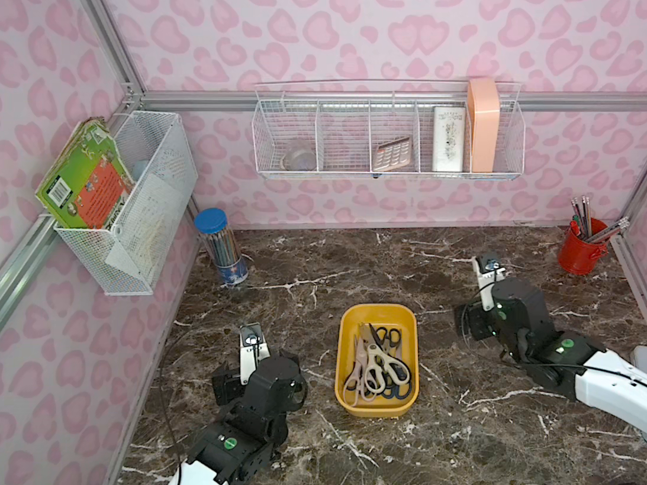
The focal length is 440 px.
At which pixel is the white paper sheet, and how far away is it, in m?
(143, 238), 0.839 m
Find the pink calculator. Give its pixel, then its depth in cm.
(392, 154), 96.0 cm
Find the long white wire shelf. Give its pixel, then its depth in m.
(341, 130), 1.021 m
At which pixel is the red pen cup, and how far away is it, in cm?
(583, 254), 108.5 cm
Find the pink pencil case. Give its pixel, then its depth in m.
(484, 93), 0.836 m
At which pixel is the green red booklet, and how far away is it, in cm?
(86, 181), 73.1 cm
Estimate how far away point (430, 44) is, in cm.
90.4
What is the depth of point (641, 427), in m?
0.514
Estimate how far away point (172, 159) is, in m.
0.964
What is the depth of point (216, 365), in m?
0.971
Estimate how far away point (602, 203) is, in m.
1.222
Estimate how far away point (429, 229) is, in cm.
122.8
